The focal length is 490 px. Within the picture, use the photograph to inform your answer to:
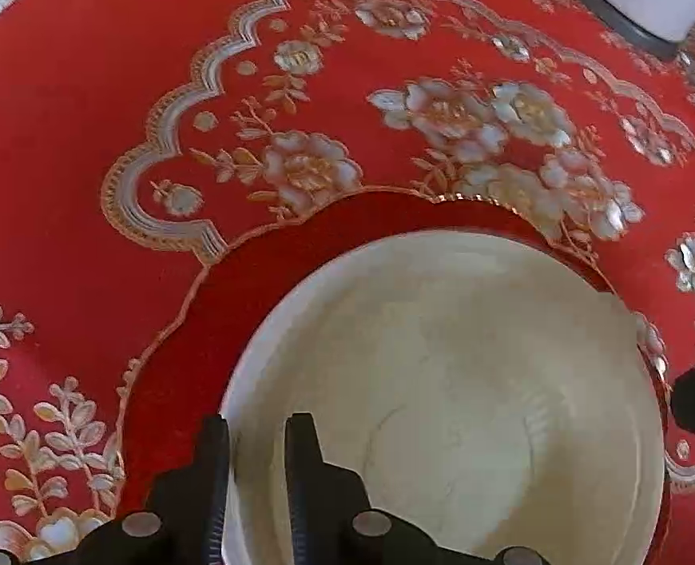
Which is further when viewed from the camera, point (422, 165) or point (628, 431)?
point (422, 165)

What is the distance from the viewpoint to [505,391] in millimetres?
150

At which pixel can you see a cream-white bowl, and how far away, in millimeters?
(447,410), 145 millimeters

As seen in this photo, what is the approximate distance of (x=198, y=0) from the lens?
267 mm

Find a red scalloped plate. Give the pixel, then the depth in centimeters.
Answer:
(192, 330), 14.1 centimeters

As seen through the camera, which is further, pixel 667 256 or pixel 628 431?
pixel 667 256

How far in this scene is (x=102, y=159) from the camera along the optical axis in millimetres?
209

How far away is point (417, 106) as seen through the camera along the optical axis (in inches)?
10.12

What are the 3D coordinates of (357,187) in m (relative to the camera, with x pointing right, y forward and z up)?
(0.005, 0.228, 0.044)

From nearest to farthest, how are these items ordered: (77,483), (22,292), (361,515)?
(361,515), (77,483), (22,292)

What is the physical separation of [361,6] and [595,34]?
21.4cm

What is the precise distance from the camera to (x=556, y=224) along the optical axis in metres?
0.246

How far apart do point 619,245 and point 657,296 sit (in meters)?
0.037

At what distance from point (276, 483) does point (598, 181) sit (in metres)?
0.255

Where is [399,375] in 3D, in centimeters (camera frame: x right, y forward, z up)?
(1.5, 14.2, -2.7)

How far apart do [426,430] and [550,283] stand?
6.2cm

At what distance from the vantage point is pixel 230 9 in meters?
0.266

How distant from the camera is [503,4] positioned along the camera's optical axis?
0.326 meters

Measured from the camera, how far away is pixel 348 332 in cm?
13.9
